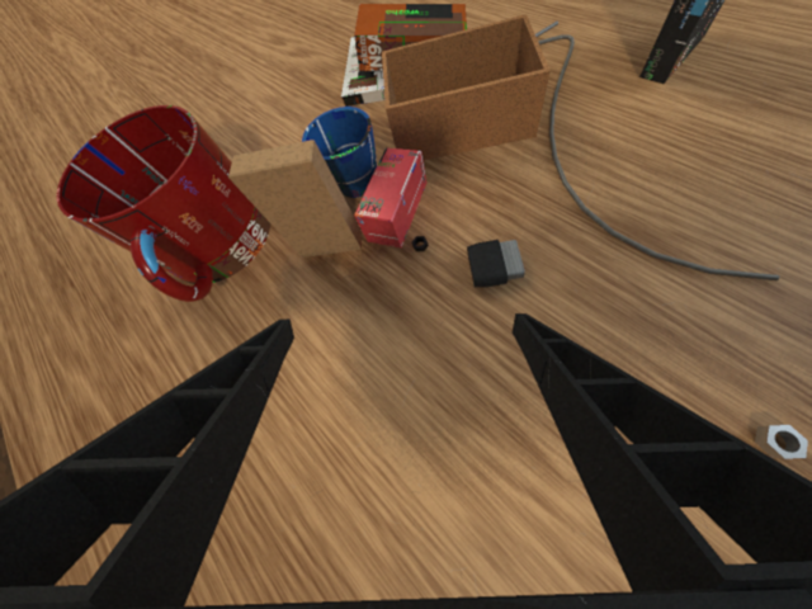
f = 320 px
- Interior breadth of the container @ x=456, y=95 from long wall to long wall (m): 0.06 m
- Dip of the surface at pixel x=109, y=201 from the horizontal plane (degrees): 90°
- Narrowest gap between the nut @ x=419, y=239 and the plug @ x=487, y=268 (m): 0.03 m
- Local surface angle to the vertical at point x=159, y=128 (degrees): 0°
